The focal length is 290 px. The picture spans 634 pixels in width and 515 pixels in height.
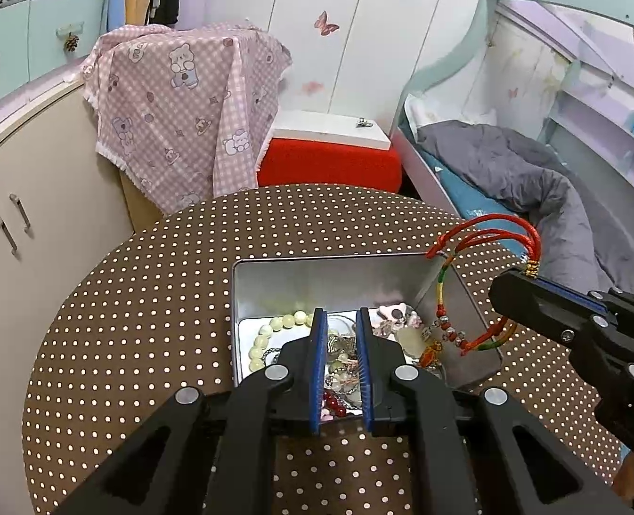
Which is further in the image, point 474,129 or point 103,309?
point 474,129

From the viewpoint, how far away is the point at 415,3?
96.5 cm

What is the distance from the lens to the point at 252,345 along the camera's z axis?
0.19 metres

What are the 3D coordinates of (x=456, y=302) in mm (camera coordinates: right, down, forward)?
(91, 30, 176)

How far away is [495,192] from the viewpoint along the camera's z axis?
96.7cm

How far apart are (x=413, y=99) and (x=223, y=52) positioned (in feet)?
3.58

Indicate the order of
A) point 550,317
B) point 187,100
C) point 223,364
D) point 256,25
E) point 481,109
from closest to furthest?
point 550,317
point 223,364
point 187,100
point 256,25
point 481,109

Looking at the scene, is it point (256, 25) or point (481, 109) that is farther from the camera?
point (481, 109)

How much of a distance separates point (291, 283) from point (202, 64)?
731 millimetres

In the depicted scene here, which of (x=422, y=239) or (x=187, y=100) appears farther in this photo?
(x=187, y=100)

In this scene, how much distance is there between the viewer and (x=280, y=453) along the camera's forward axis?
0.14 m

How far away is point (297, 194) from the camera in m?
0.32

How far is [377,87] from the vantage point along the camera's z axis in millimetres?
1329

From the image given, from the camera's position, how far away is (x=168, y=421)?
0.06 meters

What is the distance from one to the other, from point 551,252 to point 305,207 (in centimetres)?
78.3

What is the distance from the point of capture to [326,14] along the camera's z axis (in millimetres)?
1029

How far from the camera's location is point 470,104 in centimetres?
137.1

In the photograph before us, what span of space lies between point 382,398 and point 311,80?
1530 millimetres

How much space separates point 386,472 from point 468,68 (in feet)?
5.83

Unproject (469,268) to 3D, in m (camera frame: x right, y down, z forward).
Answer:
(0.161, 0.012, 0.281)

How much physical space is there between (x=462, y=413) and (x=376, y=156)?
1322mm

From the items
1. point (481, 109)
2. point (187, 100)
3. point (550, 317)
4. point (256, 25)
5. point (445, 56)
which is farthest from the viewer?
point (481, 109)

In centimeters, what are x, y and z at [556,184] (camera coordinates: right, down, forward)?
(81.8, -24.5, 72.9)
